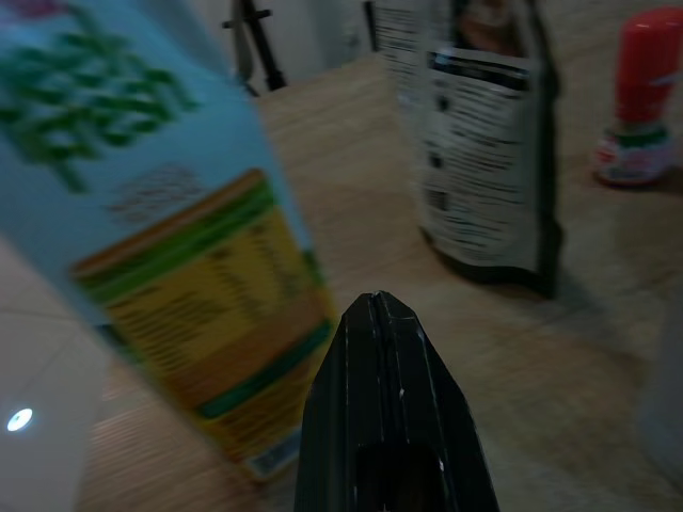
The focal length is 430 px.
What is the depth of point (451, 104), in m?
0.18
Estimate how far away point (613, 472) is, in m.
0.16
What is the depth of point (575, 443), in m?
0.17
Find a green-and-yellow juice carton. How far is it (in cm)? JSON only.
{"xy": [160, 245], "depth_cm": 10.3}
